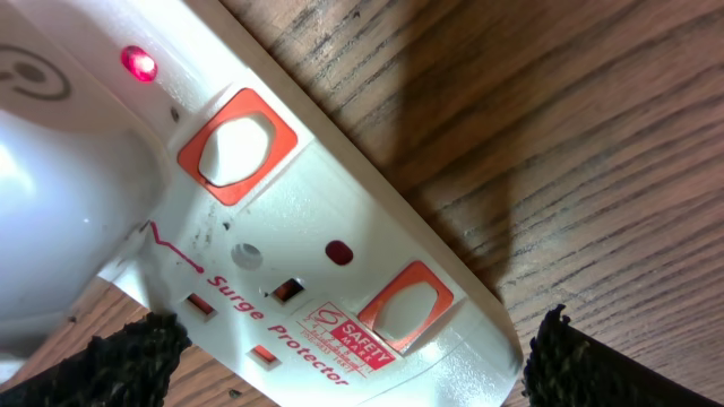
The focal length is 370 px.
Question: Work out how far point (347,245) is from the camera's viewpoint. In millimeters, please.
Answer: Roughly 83 mm.

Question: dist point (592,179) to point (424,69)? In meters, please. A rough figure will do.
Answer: ~0.05 m

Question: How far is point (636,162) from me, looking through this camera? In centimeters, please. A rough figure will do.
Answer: Roughly 9 cm from the viewpoint.

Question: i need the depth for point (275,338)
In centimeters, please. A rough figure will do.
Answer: Maybe 9 cm.

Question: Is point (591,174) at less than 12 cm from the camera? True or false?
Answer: True.

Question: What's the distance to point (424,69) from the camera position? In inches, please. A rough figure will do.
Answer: About 3 in from the camera.

